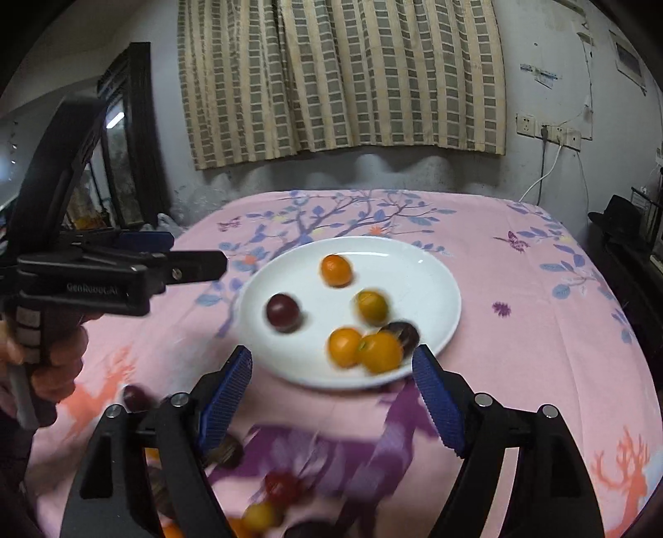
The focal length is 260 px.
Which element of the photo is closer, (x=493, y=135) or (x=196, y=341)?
(x=196, y=341)

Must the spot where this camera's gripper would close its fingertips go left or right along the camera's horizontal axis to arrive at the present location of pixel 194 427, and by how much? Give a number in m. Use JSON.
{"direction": "left", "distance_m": 0.045}

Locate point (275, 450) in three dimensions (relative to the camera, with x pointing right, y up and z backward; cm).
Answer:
(-4.7, -13.9, -17.2)

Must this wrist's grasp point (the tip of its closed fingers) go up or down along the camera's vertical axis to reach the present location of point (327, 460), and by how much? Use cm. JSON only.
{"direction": "down", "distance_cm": 10.3}

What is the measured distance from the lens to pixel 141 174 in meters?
1.108

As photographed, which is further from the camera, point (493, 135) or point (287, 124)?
point (287, 124)

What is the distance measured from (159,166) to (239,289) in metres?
1.485

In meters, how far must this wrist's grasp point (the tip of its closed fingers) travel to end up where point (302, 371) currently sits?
0.115

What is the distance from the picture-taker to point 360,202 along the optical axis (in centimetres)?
54.3

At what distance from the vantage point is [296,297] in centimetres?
32.7

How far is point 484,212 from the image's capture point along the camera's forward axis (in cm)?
47.4

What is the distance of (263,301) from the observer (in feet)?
1.034

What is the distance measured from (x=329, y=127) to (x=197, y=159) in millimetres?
753

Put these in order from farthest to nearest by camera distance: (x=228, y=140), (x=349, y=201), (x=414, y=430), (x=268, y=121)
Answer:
1. (x=228, y=140)
2. (x=268, y=121)
3. (x=349, y=201)
4. (x=414, y=430)

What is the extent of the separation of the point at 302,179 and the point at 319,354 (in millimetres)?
1003

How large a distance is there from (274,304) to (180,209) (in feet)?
4.894

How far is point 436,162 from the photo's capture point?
0.873m

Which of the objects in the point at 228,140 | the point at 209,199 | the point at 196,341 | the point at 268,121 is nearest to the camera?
the point at 196,341

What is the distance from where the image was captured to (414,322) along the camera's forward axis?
26.7 centimetres

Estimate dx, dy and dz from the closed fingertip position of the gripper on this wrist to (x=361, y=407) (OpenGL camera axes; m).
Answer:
(0.024, -0.072, -0.070)

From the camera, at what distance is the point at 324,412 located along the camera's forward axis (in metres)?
0.200

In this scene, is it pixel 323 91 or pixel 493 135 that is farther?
pixel 323 91

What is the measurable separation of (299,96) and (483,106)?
643 millimetres

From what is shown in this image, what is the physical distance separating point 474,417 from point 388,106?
37.46 inches

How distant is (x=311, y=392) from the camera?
217 millimetres

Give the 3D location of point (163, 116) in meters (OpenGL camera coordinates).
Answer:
(-1.021, 0.996, -1.041)

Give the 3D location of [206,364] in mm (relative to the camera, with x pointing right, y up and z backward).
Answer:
(-144, -94, -253)
